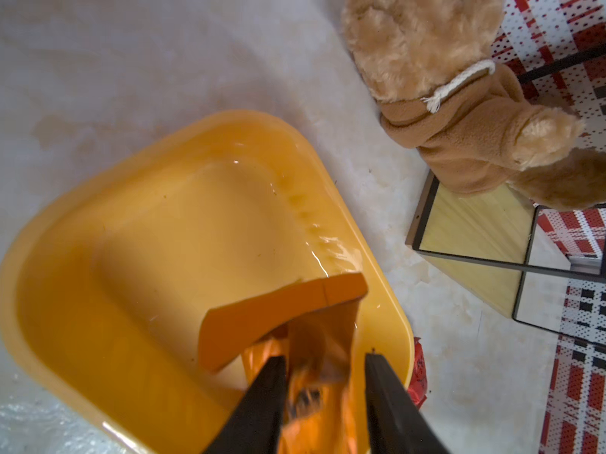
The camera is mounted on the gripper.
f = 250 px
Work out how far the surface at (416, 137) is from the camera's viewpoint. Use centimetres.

~23.1 centimetres

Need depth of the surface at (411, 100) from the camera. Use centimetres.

~21.3 centimetres

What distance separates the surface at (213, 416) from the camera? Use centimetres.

~19.2 centimetres

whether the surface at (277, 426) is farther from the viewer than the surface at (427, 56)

no

